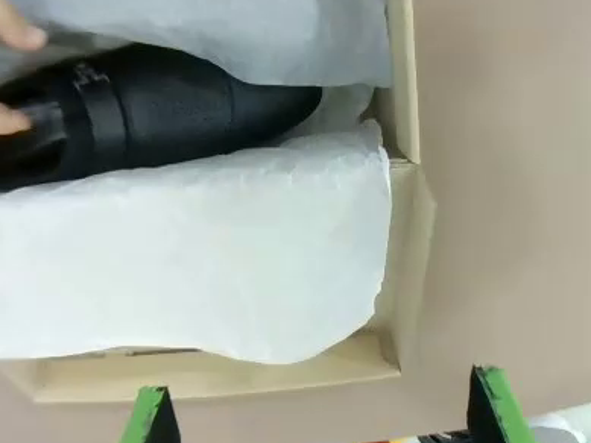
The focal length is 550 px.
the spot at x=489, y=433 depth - 11.3 cm.
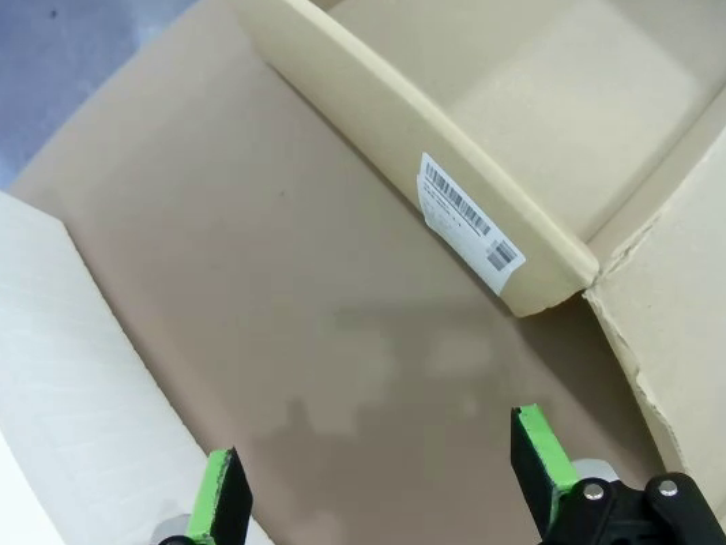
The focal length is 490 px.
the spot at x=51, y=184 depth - 28.7 cm.
